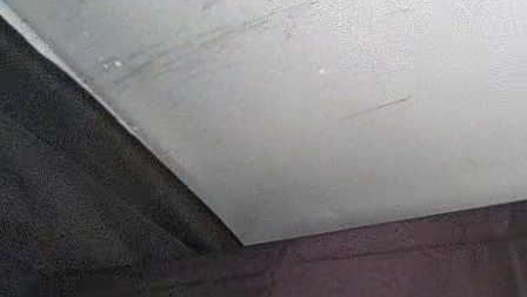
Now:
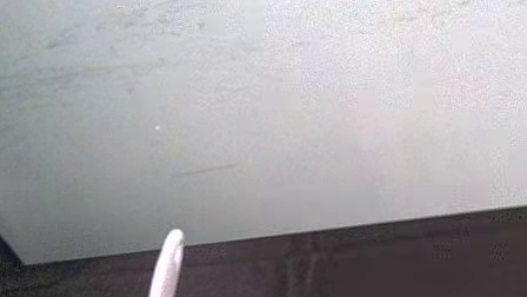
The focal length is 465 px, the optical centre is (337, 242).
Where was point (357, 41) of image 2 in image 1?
out of view
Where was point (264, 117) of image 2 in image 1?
[439, 38]
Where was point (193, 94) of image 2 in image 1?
[355, 28]
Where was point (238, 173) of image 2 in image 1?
[412, 107]
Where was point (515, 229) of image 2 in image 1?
out of view
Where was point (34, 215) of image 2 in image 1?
[218, 174]
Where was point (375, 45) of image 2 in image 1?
out of view
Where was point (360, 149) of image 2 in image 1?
out of view
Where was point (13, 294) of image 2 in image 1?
[227, 283]
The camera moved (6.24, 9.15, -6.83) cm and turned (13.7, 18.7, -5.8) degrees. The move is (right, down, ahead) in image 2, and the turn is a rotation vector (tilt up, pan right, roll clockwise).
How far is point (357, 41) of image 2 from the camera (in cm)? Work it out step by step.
In image 1: out of view, so can't triangulate
Depth by eye: about 69.4 cm
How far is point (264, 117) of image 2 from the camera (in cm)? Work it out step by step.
In image 1: (439, 38)
Lens distortion: small
Without the rotation = (439, 38) rotated by (-13.7, -18.7, 5.8) degrees = (296, 166)
Shift in y = 166 - 117 = 49 px
Pixels from centre = 166 - 242 = -76 px
Depth = (focal length * move down - pixels from centre * move ahead) / shift = (465 * 9.15 - (-76) * (-6.83)) / 49 = (4254.75 - 519.08) / 49 = 3735.67 / 49 = 76.2 cm
